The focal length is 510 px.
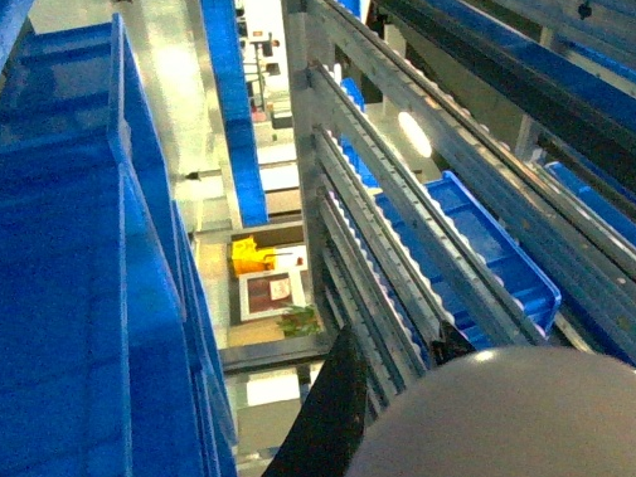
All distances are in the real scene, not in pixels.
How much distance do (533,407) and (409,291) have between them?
0.698 meters

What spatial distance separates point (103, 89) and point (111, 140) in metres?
0.216

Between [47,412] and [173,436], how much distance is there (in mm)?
344

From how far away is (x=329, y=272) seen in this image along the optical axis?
52.13 inches

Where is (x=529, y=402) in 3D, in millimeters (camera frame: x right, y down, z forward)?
(34, 26, 80)

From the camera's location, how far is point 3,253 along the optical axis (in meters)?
0.532

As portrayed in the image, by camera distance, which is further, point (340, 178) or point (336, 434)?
point (340, 178)

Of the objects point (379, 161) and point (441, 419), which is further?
point (379, 161)

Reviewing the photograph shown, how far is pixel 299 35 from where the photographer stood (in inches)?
41.08

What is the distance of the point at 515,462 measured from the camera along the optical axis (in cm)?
7.2

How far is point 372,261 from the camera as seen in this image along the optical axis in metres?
1.000

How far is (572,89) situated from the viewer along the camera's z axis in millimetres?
332

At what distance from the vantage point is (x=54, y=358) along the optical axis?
434 mm

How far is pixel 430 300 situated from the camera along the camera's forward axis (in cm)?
73.3

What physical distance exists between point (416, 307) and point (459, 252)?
18.5 centimetres

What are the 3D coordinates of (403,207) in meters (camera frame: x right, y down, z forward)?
(0.122, -0.045, 0.717)

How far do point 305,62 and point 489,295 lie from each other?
73.0 centimetres

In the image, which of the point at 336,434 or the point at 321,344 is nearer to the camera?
the point at 336,434

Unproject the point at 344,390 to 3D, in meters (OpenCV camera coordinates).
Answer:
(0.005, 0.026, 0.088)

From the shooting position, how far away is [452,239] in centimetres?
60.4

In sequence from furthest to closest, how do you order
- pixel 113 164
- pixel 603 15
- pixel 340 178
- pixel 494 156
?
pixel 340 178 → pixel 113 164 → pixel 494 156 → pixel 603 15

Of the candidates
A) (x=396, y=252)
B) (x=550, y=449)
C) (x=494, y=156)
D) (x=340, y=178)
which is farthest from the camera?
(x=340, y=178)

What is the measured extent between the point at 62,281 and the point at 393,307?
562 mm
